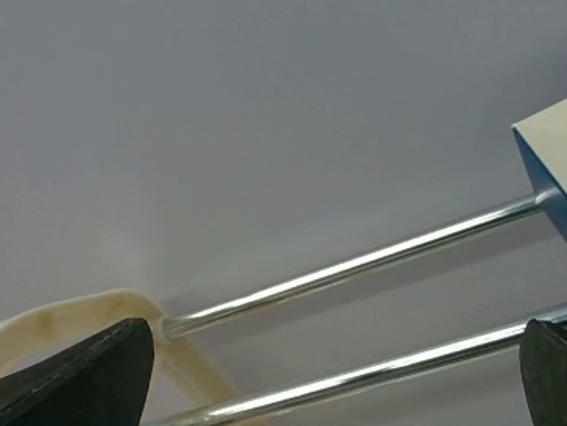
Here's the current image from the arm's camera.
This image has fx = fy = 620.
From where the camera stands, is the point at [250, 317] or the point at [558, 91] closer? the point at [558, 91]
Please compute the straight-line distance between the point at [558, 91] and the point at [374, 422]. 19.6 centimetres
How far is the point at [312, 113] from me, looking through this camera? 22.0 centimetres
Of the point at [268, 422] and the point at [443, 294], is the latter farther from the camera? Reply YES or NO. NO
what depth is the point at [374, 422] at 31.8 centimetres
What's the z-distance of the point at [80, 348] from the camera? 12.2 centimetres
